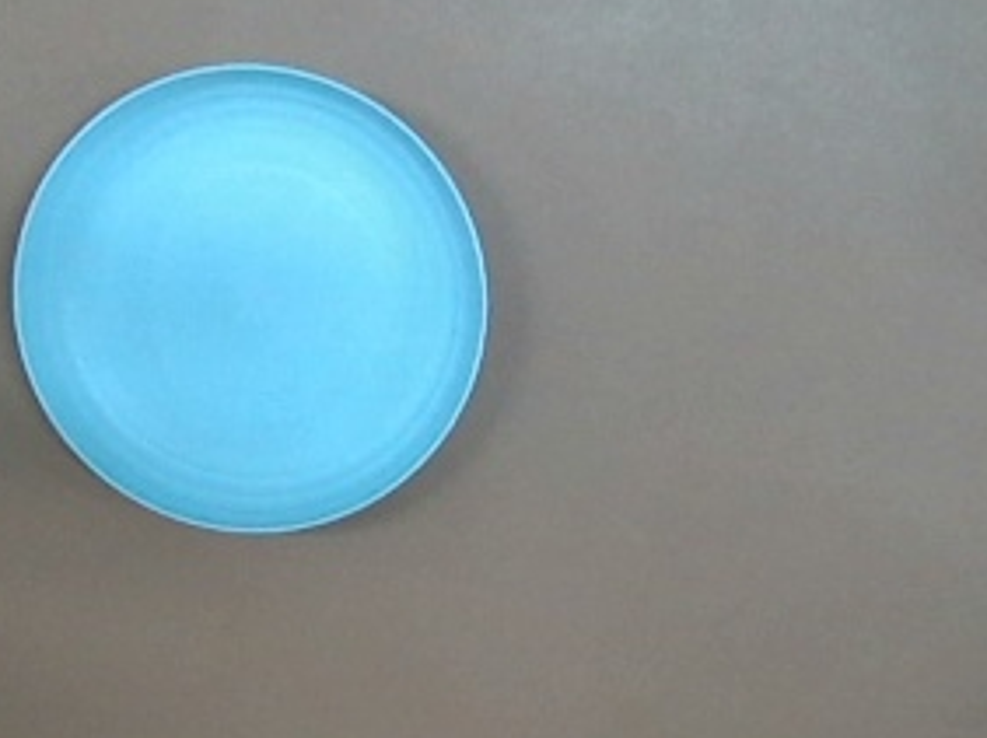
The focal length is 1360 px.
Would the blue plate go between two walls 470 millimeters apart?
yes
Estimate how far from the lens the blue plate is. Measure in millimeters.
approx. 589 millimeters
